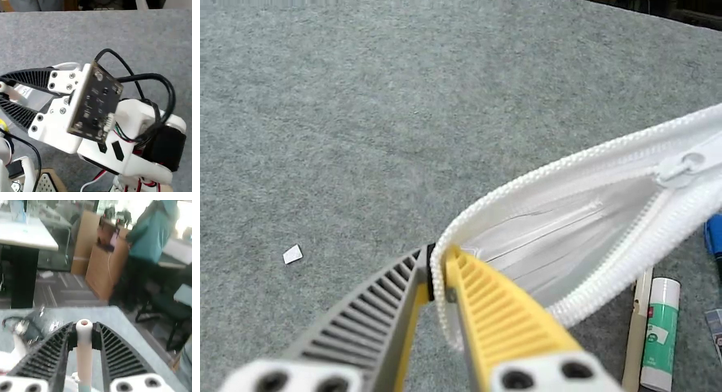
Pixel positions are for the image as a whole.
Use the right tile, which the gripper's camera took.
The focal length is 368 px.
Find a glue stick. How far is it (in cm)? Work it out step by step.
Pixel: (659, 327)
Edge pixels: (646, 333), (675, 336)
Size in pixels = √((675 - 646)² + (336 - 333)²) = 29 px
Actual size ≈ 2.1 cm
Distance from the camera = focal length × actual size / size in pixels = 368 × 2.1 / 29 = 26.6 cm
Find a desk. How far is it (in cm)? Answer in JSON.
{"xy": [322, 123], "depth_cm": 37.4}
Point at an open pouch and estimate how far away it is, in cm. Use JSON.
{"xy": [568, 237], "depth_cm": 14.7}
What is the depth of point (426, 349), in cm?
28.4
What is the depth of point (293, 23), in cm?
43.4
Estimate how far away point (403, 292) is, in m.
0.11
